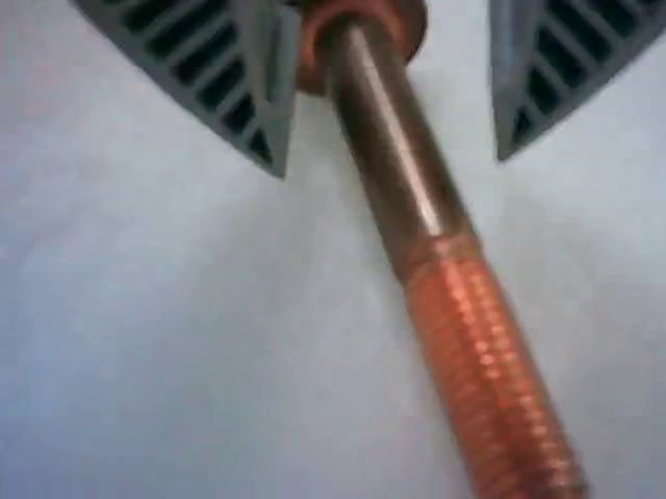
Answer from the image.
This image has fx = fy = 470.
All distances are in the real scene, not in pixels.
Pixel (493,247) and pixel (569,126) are 4 cm apart.
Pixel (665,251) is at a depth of 14 cm.
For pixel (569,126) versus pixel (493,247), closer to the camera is pixel (569,126).
